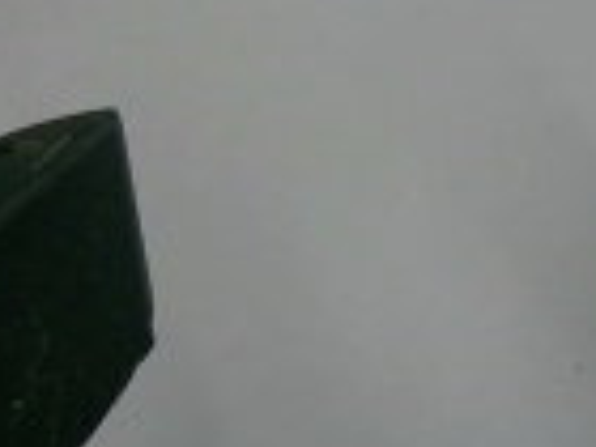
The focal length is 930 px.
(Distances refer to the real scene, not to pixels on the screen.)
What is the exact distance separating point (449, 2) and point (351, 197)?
0.049 metres

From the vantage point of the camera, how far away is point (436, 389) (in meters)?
0.167

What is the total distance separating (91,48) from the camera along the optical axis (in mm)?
221

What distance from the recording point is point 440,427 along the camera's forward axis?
0.165 m

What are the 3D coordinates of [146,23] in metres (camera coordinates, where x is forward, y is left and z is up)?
(0.219, 0.032, 0.045)

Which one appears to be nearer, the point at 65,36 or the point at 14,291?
the point at 14,291

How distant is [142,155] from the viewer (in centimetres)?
20.6

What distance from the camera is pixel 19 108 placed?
0.220m

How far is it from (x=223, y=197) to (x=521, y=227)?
0.200 ft

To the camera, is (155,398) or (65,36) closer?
(155,398)

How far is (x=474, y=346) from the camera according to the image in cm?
16.8

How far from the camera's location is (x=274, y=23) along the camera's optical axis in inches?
8.22

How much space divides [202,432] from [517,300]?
0.202ft

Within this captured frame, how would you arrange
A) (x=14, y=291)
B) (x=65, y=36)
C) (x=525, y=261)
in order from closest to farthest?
(x=14, y=291) → (x=525, y=261) → (x=65, y=36)

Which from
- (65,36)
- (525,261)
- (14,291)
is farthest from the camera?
(65,36)

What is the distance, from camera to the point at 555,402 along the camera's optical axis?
15.9cm

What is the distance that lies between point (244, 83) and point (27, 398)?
0.135 m

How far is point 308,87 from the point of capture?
0.200m

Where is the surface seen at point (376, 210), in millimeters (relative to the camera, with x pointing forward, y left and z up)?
(184, -16, 2)

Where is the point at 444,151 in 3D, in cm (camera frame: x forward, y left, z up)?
(18.4, -2.9, 1.4)
